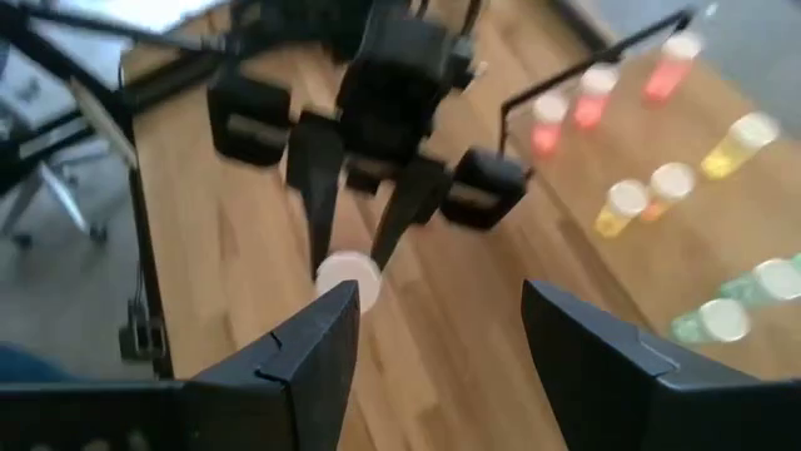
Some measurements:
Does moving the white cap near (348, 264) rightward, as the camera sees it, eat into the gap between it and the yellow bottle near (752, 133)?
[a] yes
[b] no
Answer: [a] yes
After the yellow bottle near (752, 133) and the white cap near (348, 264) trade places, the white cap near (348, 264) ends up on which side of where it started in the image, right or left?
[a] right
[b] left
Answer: [a] right
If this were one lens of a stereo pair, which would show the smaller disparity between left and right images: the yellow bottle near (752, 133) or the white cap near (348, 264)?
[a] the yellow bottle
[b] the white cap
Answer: [a] the yellow bottle
